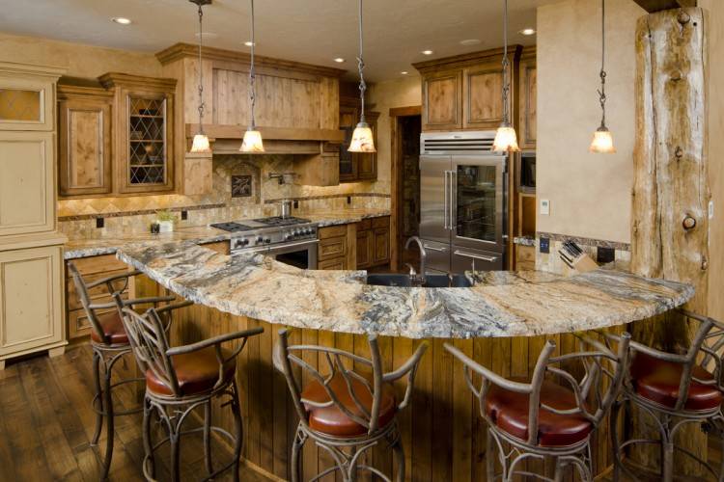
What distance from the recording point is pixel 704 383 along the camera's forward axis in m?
2.21

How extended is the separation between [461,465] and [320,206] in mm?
5242

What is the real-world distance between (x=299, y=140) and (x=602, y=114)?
140 inches

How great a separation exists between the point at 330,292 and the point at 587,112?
8.16 ft

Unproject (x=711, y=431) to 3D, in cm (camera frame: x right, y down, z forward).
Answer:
(208, 113, 309)

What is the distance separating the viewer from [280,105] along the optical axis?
583cm

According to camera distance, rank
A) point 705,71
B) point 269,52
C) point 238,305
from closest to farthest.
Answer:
point 238,305
point 705,71
point 269,52

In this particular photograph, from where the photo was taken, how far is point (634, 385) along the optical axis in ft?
7.44

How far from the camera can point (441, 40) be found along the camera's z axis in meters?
4.88

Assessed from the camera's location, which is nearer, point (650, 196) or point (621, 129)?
point (650, 196)

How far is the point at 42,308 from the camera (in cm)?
427

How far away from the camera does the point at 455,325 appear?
1.87m

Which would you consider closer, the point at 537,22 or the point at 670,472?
the point at 670,472

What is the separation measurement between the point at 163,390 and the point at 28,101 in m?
3.09

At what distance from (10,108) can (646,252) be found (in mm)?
4537

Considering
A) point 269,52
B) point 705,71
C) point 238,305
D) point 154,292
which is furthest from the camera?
point 269,52

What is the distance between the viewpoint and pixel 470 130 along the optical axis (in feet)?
17.5

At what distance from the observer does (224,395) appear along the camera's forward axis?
294cm

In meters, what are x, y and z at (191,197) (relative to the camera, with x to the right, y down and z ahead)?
(-1.88, -0.49, 5.75)

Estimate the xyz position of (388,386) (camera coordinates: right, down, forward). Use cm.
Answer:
(10, 57, 205)

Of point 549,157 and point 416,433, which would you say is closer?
point 416,433

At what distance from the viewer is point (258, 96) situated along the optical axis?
5.62 m

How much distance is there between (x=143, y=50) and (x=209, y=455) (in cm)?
427
